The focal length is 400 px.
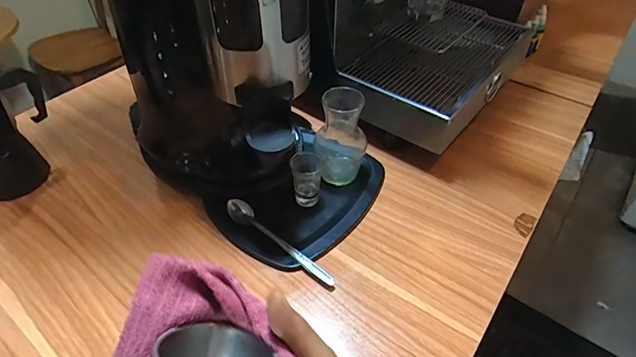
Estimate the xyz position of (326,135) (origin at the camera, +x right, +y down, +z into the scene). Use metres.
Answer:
(0.012, -0.064, 0.596)

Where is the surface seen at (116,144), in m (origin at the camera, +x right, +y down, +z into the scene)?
(-0.325, -0.054, 0.647)

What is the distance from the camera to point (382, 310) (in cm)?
45.2

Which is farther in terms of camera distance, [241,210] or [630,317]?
[630,317]

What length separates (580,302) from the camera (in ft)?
4.753

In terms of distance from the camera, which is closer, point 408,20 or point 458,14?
point 408,20

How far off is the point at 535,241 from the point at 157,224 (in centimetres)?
146.4

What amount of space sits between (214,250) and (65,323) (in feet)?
0.576

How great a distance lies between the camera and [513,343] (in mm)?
1391

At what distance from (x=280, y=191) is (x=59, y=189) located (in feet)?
1.053

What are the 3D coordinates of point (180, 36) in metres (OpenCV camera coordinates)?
(-0.166, -0.172, 0.485)

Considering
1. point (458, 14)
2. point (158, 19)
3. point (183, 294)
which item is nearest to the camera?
point (183, 294)

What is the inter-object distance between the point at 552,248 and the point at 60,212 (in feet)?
5.270

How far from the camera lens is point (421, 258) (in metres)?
0.501

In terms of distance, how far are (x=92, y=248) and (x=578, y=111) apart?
787 mm

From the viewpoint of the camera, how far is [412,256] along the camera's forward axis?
0.503 m

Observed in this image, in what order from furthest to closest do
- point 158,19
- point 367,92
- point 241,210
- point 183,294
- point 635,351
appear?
point 635,351
point 367,92
point 241,210
point 158,19
point 183,294

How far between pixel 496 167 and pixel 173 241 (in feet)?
1.571

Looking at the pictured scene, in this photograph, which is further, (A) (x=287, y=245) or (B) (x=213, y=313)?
(A) (x=287, y=245)

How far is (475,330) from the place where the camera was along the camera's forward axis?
435 mm

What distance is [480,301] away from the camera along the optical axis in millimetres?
460

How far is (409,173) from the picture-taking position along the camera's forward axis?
0.608 m

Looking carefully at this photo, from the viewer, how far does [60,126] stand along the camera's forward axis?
68.3cm
